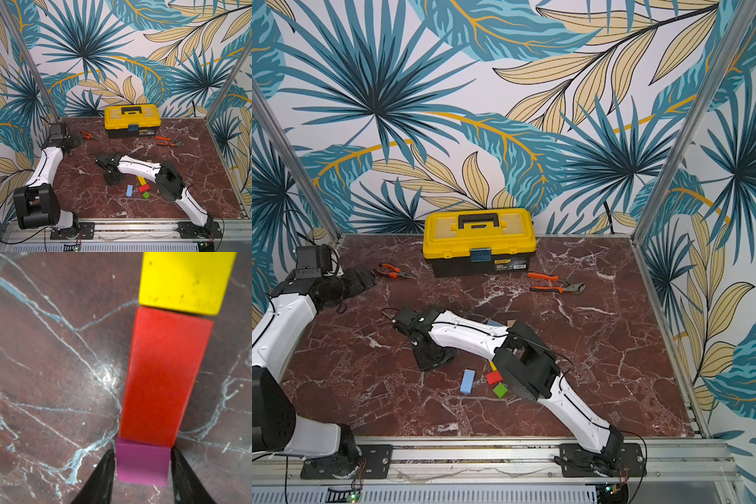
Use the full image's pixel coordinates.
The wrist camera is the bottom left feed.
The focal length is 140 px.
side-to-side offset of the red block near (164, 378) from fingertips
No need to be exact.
Right: 9 mm.
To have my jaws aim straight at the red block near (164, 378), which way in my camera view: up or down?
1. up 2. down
1
